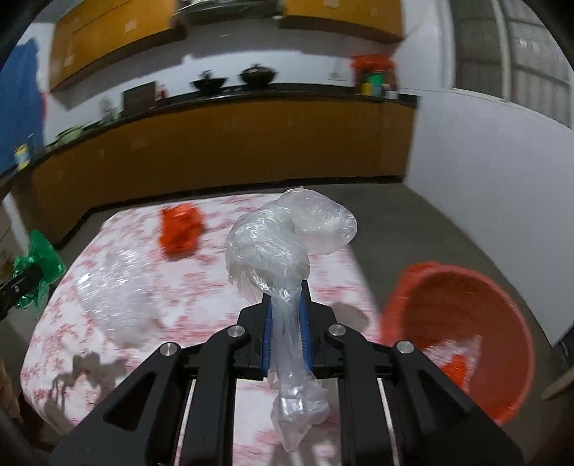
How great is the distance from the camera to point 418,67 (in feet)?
4.137

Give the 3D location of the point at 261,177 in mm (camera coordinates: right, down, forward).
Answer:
(-194, -436, 1700)

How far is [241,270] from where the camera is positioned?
0.119 metres

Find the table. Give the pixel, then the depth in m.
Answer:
[215, 287], 0.287 m

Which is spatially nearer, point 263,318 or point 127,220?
point 263,318

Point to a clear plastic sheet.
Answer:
(118, 294)

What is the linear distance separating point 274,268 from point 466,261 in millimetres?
1404

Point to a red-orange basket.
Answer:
(499,334)

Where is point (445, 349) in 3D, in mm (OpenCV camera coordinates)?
(277, 203, 270)

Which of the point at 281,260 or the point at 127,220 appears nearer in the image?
the point at 281,260

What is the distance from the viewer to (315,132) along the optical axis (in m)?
1.546

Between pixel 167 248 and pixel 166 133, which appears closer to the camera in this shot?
pixel 167 248

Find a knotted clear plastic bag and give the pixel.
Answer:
(283, 244)

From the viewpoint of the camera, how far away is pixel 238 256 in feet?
0.394

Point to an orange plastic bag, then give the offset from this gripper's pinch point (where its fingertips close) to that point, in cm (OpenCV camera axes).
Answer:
(179,229), offset (-17.4, -4.2, 20.2)

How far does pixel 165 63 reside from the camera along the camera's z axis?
4.596ft

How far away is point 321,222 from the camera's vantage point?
15.2 centimetres

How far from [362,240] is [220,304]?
3.526 ft

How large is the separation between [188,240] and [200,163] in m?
1.413

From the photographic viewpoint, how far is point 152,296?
26.6cm

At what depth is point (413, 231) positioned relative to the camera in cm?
126.2

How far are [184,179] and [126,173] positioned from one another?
56.1 cm
